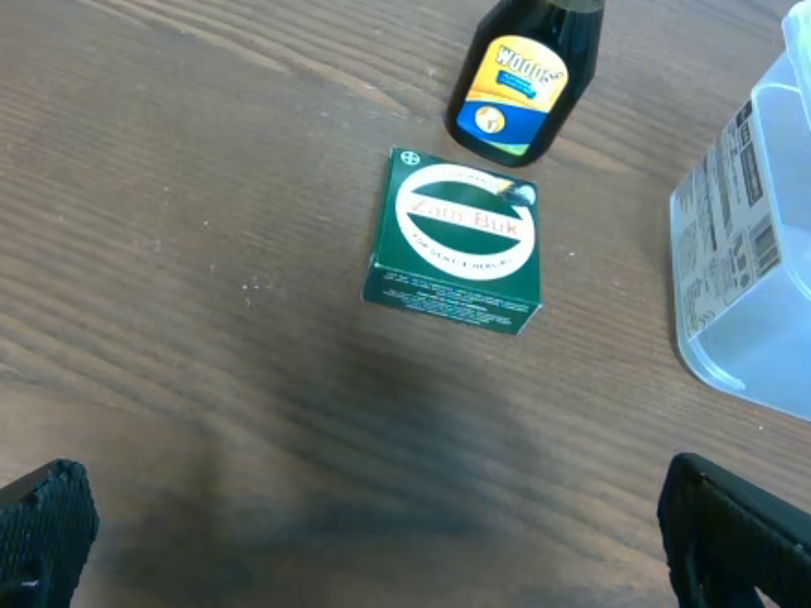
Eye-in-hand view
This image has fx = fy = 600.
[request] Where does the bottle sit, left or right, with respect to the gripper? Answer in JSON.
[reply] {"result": "right"}
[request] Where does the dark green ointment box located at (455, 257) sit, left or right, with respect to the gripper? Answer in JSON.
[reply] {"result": "right"}
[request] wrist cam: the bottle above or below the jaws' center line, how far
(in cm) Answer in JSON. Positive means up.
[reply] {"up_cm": 3.9}
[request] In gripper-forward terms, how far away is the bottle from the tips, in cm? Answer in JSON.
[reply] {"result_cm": 19.2}
